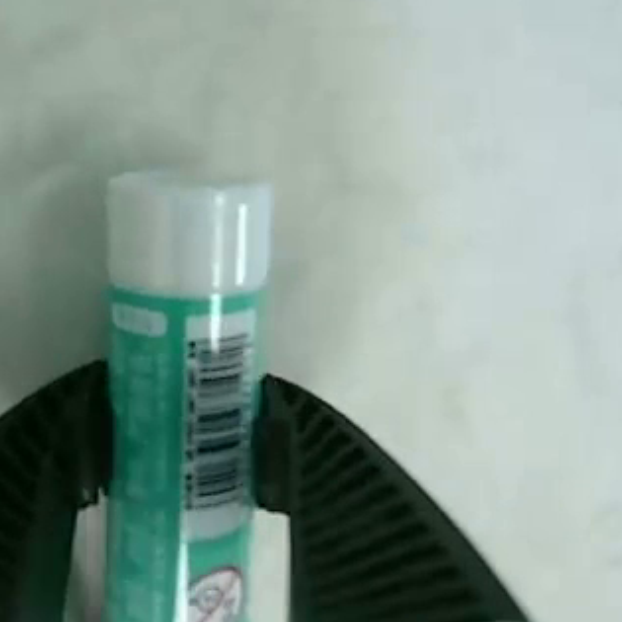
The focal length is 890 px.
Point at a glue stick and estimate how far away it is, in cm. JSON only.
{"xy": [190, 239], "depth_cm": 11.1}
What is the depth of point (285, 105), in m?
0.133
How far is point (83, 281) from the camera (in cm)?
13.4
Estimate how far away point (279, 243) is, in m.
0.137
